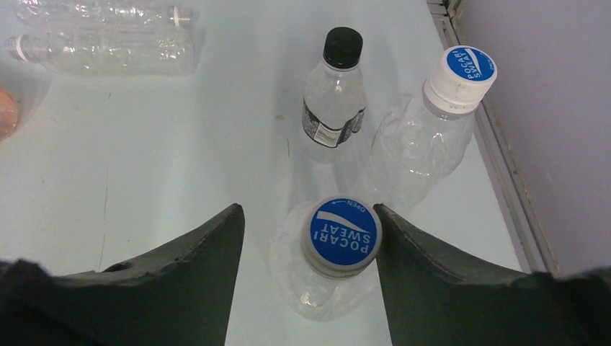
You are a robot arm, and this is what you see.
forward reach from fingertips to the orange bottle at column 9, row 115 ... 19 cm
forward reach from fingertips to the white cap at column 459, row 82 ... 5 cm
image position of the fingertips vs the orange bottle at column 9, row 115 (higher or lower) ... lower
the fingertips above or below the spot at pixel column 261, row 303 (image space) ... above
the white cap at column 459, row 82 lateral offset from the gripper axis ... right 8 cm
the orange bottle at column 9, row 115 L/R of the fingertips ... left
